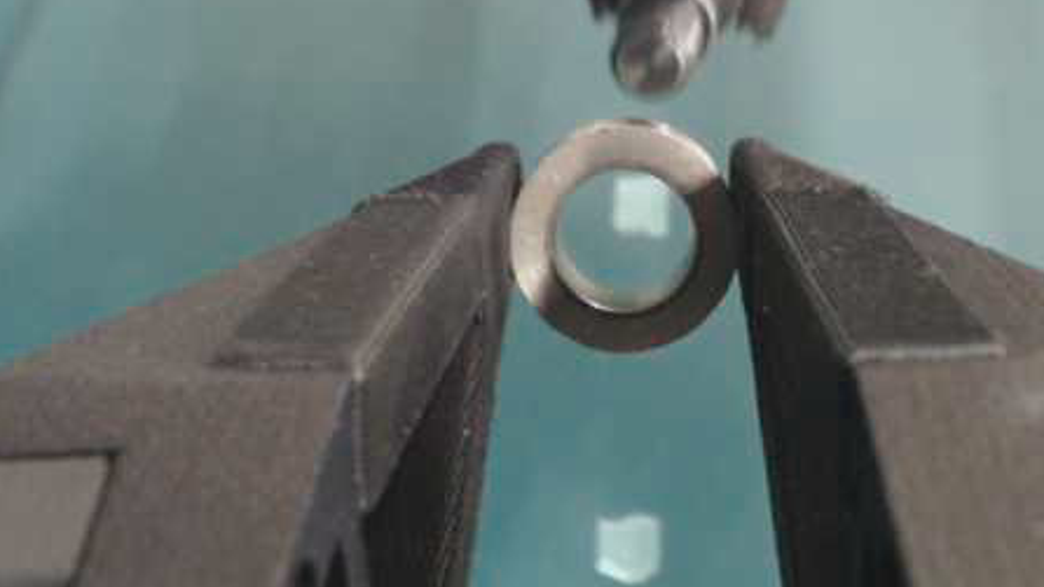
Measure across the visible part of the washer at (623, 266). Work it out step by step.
Actual span: about 2.5 cm
Endpoints: (623, 120), (623, 351)
Apparent span = 351 - 120 = 231 px
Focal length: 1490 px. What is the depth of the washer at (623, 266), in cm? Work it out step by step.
Distance from the camera = focal length * actual span / apparent span = 1490 * 2.5 / 231 = 16.1 cm
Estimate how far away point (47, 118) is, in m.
0.328
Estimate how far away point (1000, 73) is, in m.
0.366
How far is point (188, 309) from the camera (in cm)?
9.6
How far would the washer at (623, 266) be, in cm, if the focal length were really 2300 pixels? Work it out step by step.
Distance from the camera = focal length * actual span / apparent span = 2300 * 2.5 / 231 = 24.9 cm
